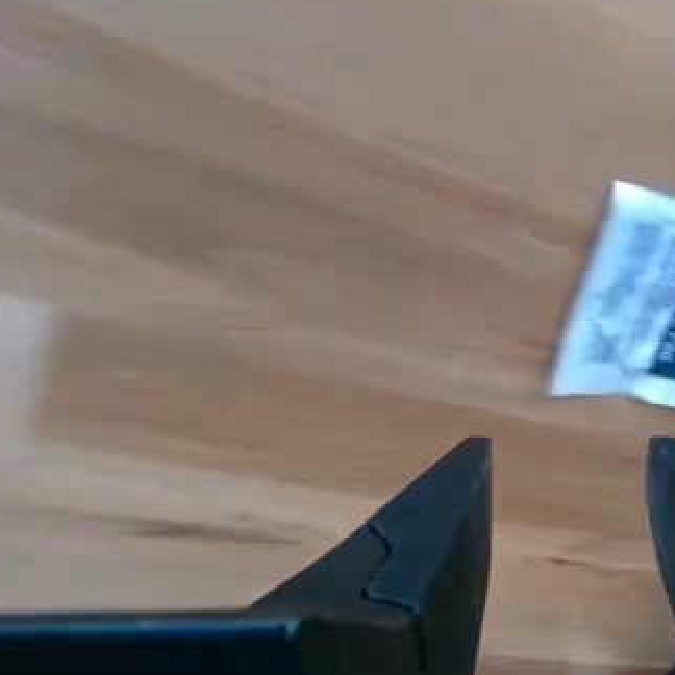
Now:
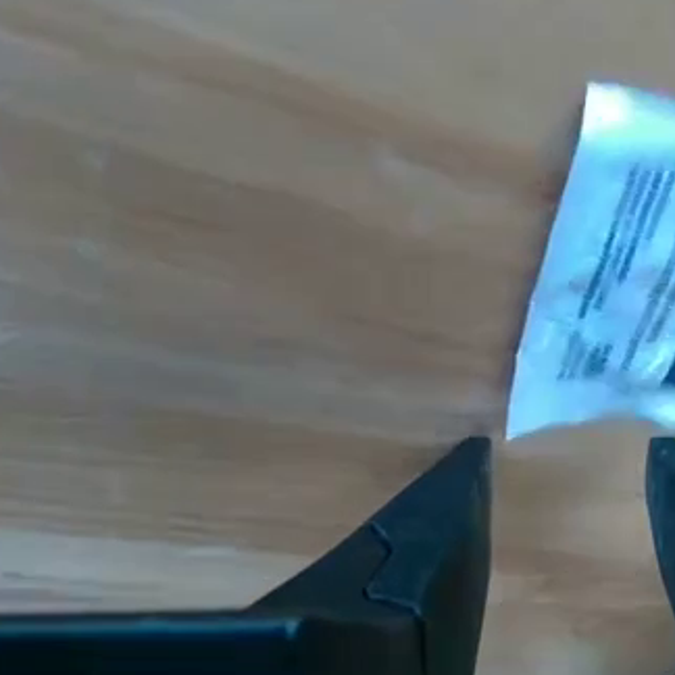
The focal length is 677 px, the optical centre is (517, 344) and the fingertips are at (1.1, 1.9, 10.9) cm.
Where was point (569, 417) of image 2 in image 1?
[590, 390]
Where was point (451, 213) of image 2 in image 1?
[534, 252]
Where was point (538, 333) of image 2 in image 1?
[576, 328]
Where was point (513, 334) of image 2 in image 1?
[560, 330]
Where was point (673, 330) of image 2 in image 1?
[655, 332]
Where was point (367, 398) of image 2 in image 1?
[460, 374]
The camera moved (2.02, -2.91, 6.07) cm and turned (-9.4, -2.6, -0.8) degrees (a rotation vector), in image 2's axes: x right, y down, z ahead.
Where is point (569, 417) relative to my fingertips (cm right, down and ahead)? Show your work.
Match in image 1: (590, 390)
Lens distortion: small
Corrected for the turn = (590, 390) rotated by (9.4, 2.6, 0.8) degrees = (622, 280)
Parallax in y = 280 - 417 = -137 px
Pixels from centre = 280 - 344 = -64 px
Depth = (focal length * move down - pixels from centre * move ahead) / parallax = (677 * (-2.91) - (-64) * 6.07) / (-137) = (-1970.07 - (-388.48)) / (-137) = -1581.59 / (-137) = 11.5 cm
Right of the camera = (x - centre x) * depth / focal length = (569 - 517) * 11.5 / 677 = 0.9 cm
Down from the camera = (y - centre y) * depth / focal length = (417 - 344) * 11.5 / 677 = 1.2 cm
Offset = (right, down, depth) - fingertips = (0.9, 1.2, 11.5) - (1.1, 1.9, 10.9) = (-0.2, -0.7, 0.6) cm
Between the fingers? maybe
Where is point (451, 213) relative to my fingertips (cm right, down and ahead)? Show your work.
Match in image 1: (534, 252)
Lens distortion: small
Corrected for the turn = (534, 252) rotated by (9.4, 2.6, 0.8) degrees = (568, 135)
Parallax in x = 568 - 451 = 117 px
Pixels from centre = 568 - 517 = 51 px
Depth = (focal length * move right - pixels from centre * move ahead) / parallax = (677 * 2.02 - 51 * 6.07) / 117 = (1367.54 - 309.57) / 117 = 1057.97 / 117 = 9.0 cm
Right of the camera = (x - centre x) * depth / focal length = (451 - 517) * 9.0 / 677 = -0.9 cm
Down from the camera = (y - centre y) * depth / focal length = (213 - 344) * 9.0 / 677 = -1.7 cm
Offset = (right, down, depth) - fingertips = (-0.9, -1.7, 9.0) - (1.1, 1.9, 10.9) = (-2.0, -3.6, -1.9) cm
Between the fingers? no
